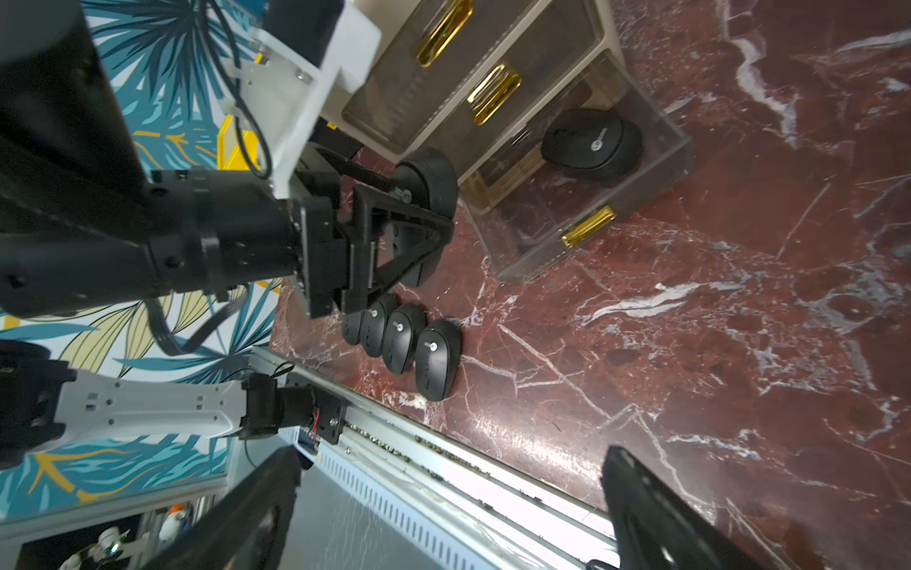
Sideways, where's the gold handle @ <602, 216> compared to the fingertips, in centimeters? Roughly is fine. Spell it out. Right: thirteen centimetres.
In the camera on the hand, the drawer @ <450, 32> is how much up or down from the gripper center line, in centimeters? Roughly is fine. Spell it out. Up: thirteen centimetres.
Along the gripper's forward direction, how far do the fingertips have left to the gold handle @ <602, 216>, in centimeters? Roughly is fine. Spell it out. Twenty-one centimetres.
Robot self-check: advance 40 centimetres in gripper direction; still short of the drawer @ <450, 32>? No.
